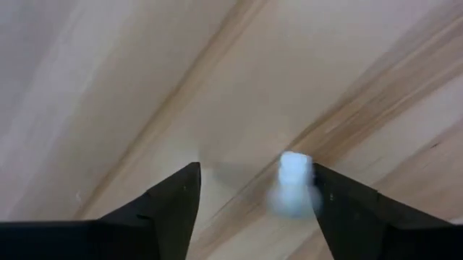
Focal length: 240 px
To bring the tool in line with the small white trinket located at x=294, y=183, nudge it right.
